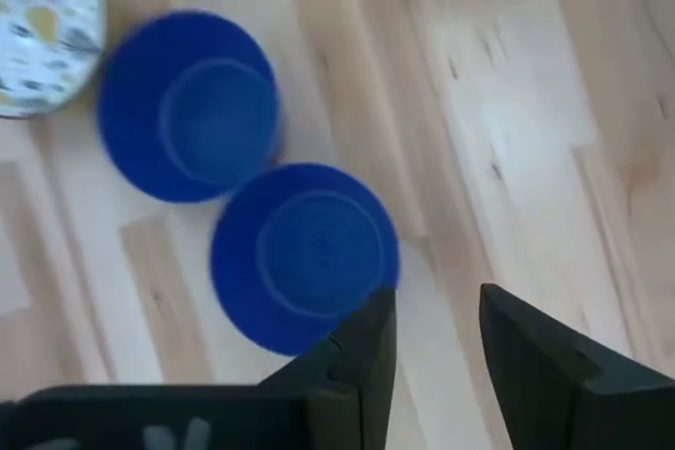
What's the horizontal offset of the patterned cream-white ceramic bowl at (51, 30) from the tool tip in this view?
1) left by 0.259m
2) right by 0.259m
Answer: 1) left by 0.259m
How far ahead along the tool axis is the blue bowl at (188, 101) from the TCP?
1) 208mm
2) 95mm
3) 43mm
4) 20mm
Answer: 1) 208mm
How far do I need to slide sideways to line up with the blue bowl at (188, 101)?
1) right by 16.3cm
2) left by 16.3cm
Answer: 2) left by 16.3cm
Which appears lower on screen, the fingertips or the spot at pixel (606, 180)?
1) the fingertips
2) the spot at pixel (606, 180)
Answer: 1) the fingertips
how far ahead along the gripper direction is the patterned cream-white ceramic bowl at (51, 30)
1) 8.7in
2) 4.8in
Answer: 1) 8.7in
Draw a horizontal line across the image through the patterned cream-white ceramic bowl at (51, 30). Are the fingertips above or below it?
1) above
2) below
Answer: 2) below
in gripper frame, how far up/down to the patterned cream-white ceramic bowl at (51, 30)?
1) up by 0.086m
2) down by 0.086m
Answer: 1) up by 0.086m
